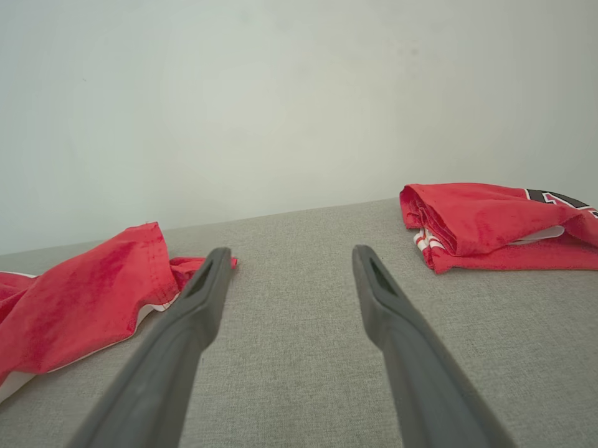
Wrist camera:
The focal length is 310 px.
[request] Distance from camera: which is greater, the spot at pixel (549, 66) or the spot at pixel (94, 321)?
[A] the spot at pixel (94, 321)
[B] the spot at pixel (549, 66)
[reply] B
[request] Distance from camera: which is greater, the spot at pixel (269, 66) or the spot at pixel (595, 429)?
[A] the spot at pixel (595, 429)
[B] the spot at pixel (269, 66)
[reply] B
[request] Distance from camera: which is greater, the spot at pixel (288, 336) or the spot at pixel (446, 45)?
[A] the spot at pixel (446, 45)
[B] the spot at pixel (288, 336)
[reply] A
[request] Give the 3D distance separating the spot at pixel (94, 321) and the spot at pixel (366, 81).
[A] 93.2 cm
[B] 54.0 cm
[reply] B
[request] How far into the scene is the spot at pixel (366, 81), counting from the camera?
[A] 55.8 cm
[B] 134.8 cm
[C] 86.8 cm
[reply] A
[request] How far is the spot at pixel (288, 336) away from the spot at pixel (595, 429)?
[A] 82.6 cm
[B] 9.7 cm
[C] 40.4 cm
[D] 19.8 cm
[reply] D
